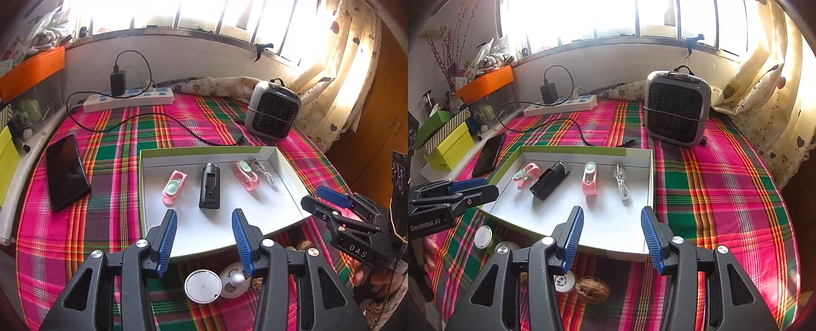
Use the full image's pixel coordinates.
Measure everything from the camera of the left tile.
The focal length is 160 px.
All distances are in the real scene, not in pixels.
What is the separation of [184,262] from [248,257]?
0.107 meters

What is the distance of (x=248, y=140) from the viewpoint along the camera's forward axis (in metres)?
0.336

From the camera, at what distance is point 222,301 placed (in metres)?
0.127

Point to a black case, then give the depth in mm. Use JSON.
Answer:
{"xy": [210, 188], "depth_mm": 201}

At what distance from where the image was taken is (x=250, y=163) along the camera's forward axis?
10.94 inches

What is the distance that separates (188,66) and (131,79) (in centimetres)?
19.2

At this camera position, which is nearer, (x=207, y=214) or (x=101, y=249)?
(x=101, y=249)

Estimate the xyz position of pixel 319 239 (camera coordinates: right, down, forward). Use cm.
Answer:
(19.7, 11.3, 19.5)

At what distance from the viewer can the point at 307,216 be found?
18.0 centimetres

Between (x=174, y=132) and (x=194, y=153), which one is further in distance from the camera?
(x=174, y=132)

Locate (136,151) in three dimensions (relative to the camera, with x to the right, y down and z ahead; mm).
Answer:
(-114, -37, 246)

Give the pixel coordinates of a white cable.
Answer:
(268,175)

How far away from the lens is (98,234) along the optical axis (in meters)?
0.148

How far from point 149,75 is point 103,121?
233 millimetres

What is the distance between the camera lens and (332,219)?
0.375ft

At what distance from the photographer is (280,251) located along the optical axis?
68mm

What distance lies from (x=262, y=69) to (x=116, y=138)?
57.2cm

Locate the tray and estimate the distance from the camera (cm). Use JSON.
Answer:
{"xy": [286, 178], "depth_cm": 25.8}

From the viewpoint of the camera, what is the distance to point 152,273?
0.209ft

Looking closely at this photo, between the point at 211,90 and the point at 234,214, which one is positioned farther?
the point at 211,90
